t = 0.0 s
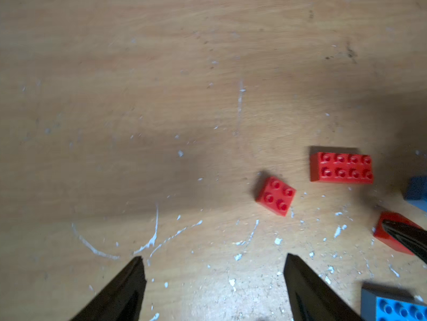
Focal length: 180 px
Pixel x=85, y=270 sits 19.1cm from the camera.
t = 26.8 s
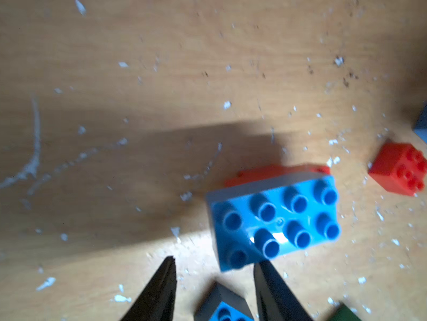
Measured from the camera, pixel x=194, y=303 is 14.2cm away.
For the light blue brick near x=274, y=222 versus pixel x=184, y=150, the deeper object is pixel x=184, y=150.
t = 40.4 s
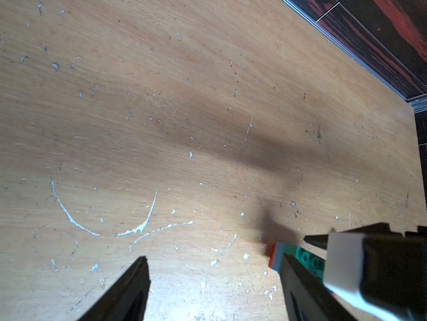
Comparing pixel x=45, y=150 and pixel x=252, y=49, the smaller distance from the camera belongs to pixel x=45, y=150.
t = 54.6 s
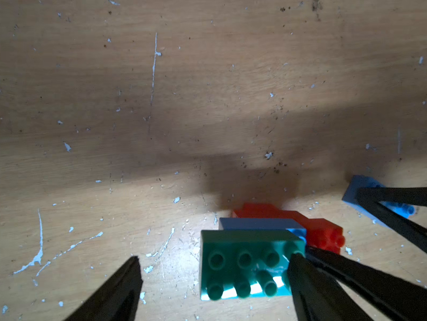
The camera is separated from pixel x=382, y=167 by 20.9cm.
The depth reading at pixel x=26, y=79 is 14.9cm.
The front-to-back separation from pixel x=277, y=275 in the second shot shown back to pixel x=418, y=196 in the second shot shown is 10.8cm.
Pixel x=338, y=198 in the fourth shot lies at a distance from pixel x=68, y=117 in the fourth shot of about 28.1cm.
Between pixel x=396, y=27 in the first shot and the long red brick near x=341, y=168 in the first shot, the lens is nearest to the long red brick near x=341, y=168 in the first shot.
